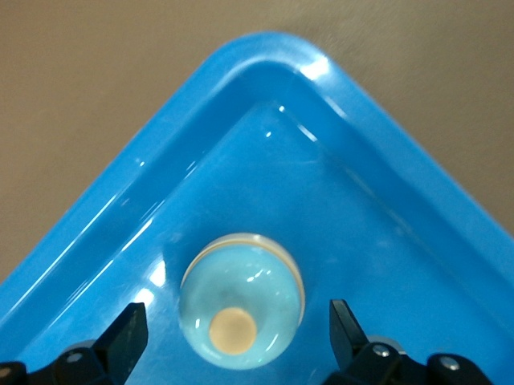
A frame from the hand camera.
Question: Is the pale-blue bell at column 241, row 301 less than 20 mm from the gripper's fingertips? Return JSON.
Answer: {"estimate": false}

